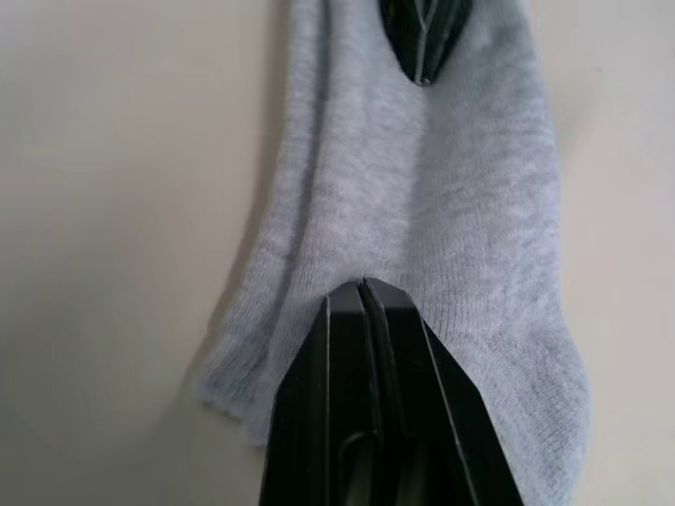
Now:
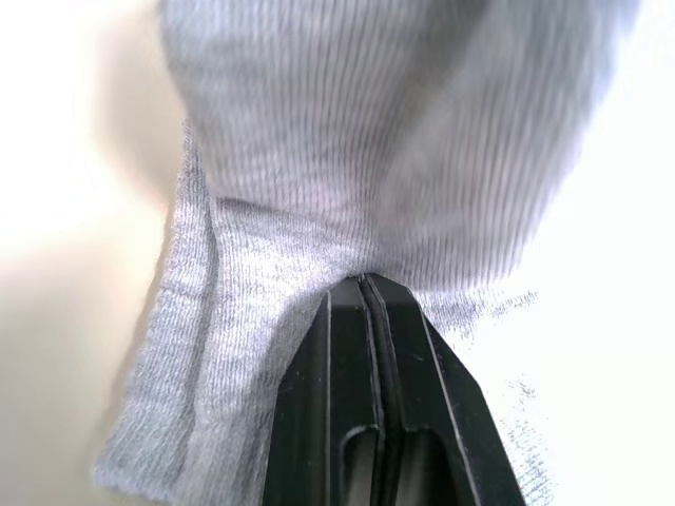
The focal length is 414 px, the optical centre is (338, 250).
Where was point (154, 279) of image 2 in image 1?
[240, 259]
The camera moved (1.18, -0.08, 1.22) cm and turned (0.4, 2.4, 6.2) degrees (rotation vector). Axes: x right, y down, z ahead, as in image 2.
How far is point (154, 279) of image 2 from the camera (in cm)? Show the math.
In image 1: (240, 259)
Lens distortion: small
Without the rotation = (240, 259) rotated by (-0.4, -2.4, -6.2) degrees = (223, 274)
Parallax in x = 223 − 154 = 69 px
Pixels from centre = 223 − 338 = -115 px
Depth = (focal length × move right − pixels from centre × move ahead) / parallax = (414 × 1.18 − (-115) × 1.22) / 69 = (488.52 − (-140.3)) / 69 = 628.82 / 69 = 9.1 cm
